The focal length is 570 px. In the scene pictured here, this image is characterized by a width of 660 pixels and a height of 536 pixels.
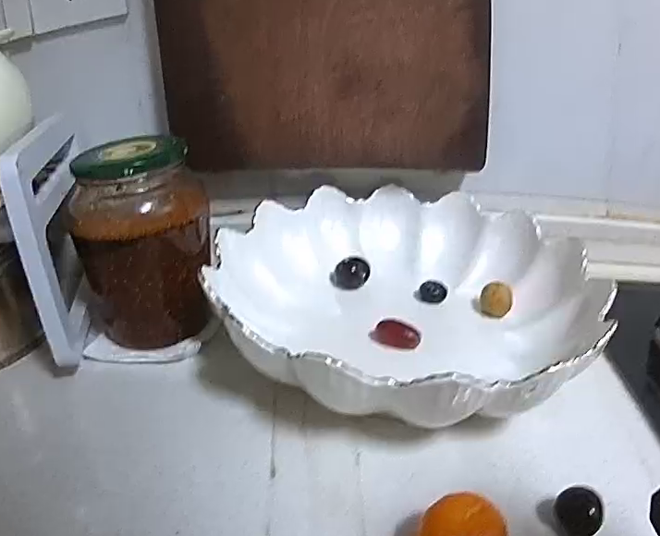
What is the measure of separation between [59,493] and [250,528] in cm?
11.7

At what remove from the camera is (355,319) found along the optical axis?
1.423ft

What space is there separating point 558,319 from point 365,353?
150mm

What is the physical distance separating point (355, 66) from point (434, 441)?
29.8cm

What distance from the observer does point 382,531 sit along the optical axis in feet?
0.875

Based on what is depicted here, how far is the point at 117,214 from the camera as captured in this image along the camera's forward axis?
357 mm

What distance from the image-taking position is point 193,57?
0.438 meters

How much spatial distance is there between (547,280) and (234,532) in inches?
12.17

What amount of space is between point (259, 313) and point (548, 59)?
1.168 feet

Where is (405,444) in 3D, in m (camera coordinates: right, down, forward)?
(0.047, 0.102, 0.325)

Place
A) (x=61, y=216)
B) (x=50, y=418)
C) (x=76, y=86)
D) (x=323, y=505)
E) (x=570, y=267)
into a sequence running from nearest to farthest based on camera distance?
(x=323, y=505)
(x=50, y=418)
(x=61, y=216)
(x=570, y=267)
(x=76, y=86)

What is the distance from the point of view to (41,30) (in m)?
0.430

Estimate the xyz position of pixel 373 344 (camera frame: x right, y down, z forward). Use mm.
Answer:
(31, 53, 402)

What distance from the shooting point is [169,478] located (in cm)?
29.6

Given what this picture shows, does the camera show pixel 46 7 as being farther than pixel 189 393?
Yes

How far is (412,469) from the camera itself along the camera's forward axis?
306 millimetres

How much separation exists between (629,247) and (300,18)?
1.306ft

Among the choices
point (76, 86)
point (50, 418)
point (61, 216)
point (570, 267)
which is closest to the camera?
point (50, 418)

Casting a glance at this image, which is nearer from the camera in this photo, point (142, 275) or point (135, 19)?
point (142, 275)

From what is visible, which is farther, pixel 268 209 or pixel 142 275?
pixel 268 209

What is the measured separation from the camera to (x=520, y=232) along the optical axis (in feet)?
1.537

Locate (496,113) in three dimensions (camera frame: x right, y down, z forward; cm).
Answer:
(15.7, -14.8, 50.5)

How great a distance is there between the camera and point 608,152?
1.720 ft
